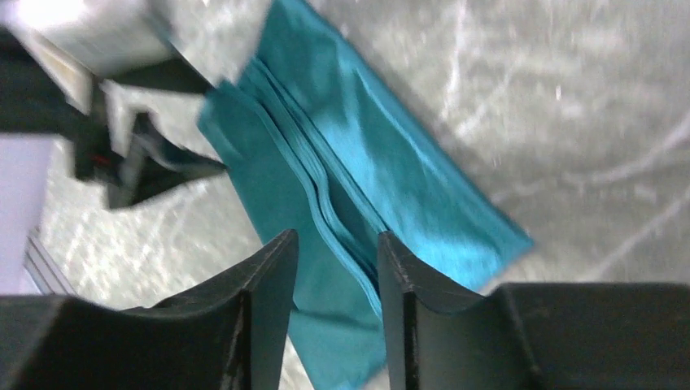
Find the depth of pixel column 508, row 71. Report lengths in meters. About 0.194 meters
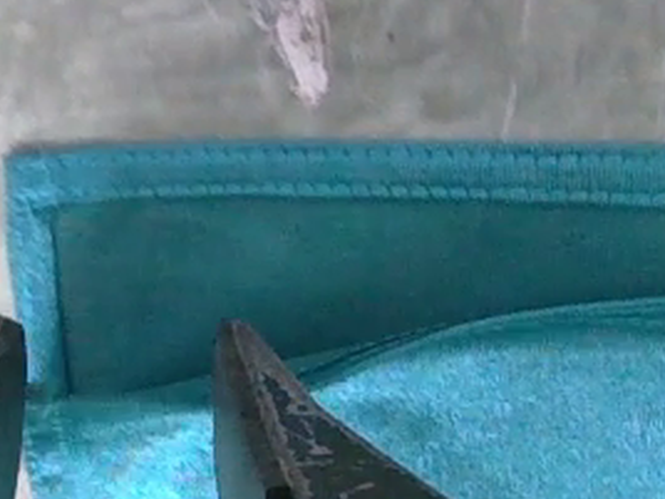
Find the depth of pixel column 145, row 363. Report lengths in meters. About 0.179 meters
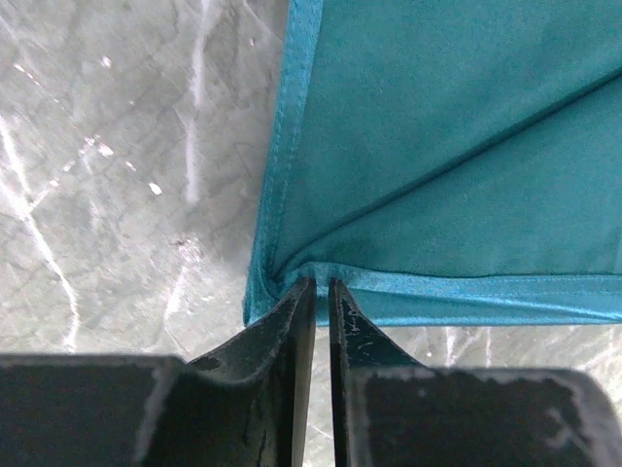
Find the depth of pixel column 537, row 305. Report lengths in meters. About 0.168 meters
